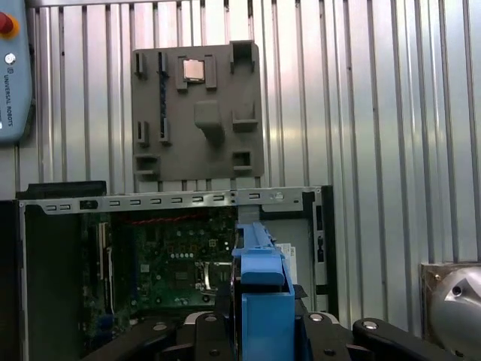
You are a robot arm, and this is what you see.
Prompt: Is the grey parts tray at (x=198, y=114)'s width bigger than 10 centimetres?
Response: Yes.

